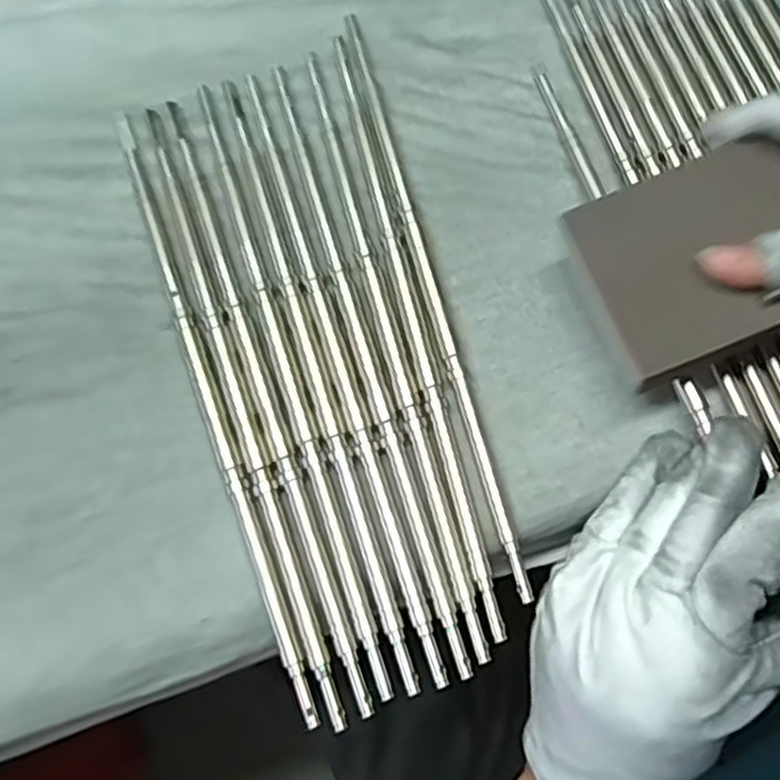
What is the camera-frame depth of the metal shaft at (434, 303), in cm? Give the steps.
Opposite edges: (343, 33), (525, 602)
True size parallel to the image plane ≈ 24.4 cm
Apparent size = √((525 - 343)² + (602 - 33)²) = 597 px
Focal length ≈ 760 px
Depth = focal length × true size / apparent size = 760 × 24.4 / 597 = 31.1 cm
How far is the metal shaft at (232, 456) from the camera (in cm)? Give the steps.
Opposite edges: (129, 119), (319, 723)
True size parallel to the image plane ≈ 24.7 cm
Apparent size = √((319 - 129)² + (723 - 119)²) = 633 px
Depth = focal length × true size / apparent size = 760 × 24.7 / 633 = 29.7 cm
